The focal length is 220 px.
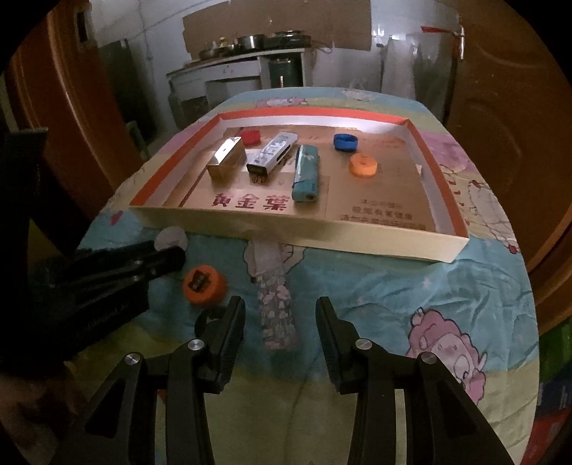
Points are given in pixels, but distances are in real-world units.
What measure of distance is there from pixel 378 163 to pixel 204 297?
220 mm

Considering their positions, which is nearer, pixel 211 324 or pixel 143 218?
pixel 211 324

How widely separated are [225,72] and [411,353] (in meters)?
1.889

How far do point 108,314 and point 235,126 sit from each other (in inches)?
13.15

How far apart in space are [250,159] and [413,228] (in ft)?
0.624

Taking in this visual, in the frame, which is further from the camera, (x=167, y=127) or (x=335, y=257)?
(x=167, y=127)

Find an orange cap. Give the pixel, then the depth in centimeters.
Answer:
(204, 284), 14.2 centimeters

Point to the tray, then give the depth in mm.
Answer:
(322, 236), 151 mm

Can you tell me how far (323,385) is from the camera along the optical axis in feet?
0.346

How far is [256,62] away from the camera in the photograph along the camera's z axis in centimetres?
119.0

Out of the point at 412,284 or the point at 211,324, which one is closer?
the point at 211,324

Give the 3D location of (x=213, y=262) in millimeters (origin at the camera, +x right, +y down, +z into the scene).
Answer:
(-54, 14, 167)

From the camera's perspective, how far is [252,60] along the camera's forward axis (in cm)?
117.7

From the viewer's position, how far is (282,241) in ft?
0.544

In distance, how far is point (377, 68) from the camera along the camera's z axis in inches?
51.41

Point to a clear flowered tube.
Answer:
(275, 304)

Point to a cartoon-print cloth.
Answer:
(411, 286)

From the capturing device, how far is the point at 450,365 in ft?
0.314

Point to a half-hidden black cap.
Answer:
[211,318]

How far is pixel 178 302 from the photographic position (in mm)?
148

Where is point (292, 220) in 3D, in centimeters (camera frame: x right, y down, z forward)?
(0.7, -1.6, 14.4)

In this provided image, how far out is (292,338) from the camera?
110mm
